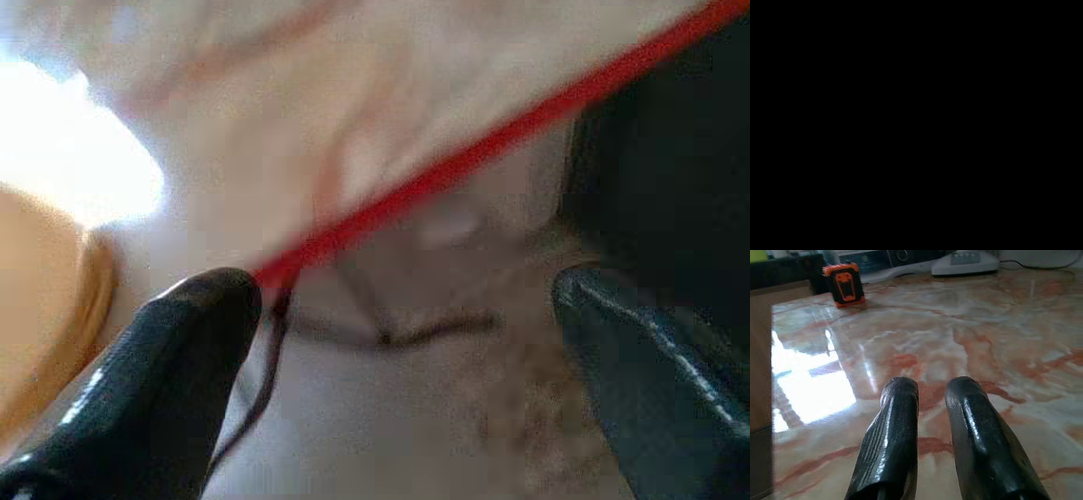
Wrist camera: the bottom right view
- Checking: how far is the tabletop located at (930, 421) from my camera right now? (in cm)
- ~19 cm
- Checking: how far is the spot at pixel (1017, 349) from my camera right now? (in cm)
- ~28 cm
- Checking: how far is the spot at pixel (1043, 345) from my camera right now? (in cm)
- ~28 cm
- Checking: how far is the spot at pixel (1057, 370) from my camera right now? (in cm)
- ~23 cm
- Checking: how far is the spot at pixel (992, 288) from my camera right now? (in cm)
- ~54 cm
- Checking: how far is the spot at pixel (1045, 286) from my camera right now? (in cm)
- ~51 cm
